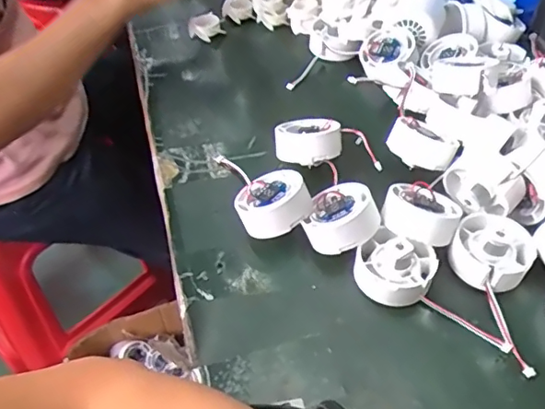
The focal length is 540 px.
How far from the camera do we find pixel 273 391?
336 millimetres

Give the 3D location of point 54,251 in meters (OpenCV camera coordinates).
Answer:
(-0.516, 0.112, 1.284)

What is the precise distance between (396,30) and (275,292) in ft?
1.012

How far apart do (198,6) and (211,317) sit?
47.8 centimetres

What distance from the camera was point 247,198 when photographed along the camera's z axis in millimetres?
411

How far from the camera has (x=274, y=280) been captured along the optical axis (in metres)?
0.395

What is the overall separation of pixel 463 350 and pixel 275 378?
0.412 feet

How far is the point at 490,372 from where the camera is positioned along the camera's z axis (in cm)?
34.5

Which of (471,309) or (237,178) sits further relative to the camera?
(237,178)

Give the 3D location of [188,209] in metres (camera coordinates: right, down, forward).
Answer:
(-0.068, 0.004, 0.437)

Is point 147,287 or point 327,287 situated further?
point 147,287

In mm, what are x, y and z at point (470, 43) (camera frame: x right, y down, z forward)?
(189, -153, 515)

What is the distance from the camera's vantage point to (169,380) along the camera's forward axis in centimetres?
28.6

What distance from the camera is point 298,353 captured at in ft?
1.163

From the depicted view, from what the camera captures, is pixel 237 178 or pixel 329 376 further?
pixel 237 178

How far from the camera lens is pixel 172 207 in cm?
43.9

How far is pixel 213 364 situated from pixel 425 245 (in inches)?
6.57

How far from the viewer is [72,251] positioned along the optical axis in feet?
4.263

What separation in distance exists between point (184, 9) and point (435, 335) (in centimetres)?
51.3

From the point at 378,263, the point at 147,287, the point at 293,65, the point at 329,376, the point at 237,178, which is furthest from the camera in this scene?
the point at 147,287

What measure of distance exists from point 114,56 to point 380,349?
1.696 feet

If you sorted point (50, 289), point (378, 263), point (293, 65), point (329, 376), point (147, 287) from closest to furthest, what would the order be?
point (329, 376) < point (378, 263) < point (293, 65) < point (147, 287) < point (50, 289)

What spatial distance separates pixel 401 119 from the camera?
45.2 centimetres
